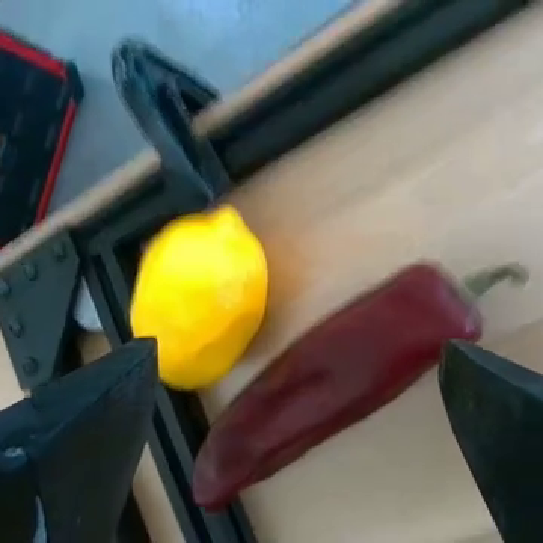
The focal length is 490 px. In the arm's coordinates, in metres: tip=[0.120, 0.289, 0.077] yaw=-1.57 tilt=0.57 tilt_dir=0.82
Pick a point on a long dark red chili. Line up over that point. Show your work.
Long dark red chili: pixel (337, 377)
Where the gripper would land: (357, 339)
Offset right in the picture ≈ -0.007 m
Offset up in the picture ≈ -0.012 m
Picture right, in the arm's axes = (cos(yaw), sin(yaw)) = (cos(-1.57), sin(-1.57)) = (0.001, -1.000)
Picture up, in the arm's axes = (-sin(yaw), cos(yaw)) = (1.000, 0.001)
Move = offset right · picture right + offset up · picture up = -0.007 · (0.001, -1.000) + (-0.012) · (1.000, 0.001) = (-0.012, 0.007) m
Goal = tip + move = (0.120, 0.289) + (-0.012, 0.007) = (0.108, 0.296) m
Length of the move = √((-0.012)² + 0.007²) = 0.014 m
Lined up already (within 0.02 m)? 0.014 < 0.02, so yes
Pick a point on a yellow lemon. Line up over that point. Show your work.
Yellow lemon: pixel (201, 297)
Where the gripper would land: (357, 339)
Offset right in the picture ≈ -0.050 m
Offset up in the picture ≈ 0.014 m
Picture right, in the arm's axes = (cos(yaw), sin(yaw)) = (cos(-1.57), sin(-1.57)) = (0.001, -1.000)
Picture up, in the arm's axes = (-sin(yaw), cos(yaw)) = (1.000, 0.001)
Move = offset right · picture right + offset up · picture up = -0.050 · (0.001, -1.000) + 0.014 · (1.000, 0.001) = (0.014, 0.050) m
Goal = tip + move = (0.120, 0.289) + (0.014, 0.050) = (0.134, 0.339) m
Length of the move = √(0.014² + 0.050²) = 0.052 m
Lined up already (within 0.02 m)? 0.052 ≥ 0.02, so no
